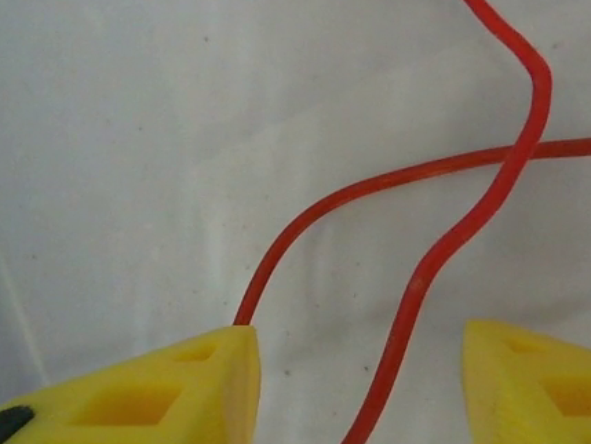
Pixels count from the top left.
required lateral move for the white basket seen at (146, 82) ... Left
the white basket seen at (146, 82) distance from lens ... 5.2 in
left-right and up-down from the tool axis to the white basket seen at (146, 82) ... Left 2.1 in, up 1.2 in
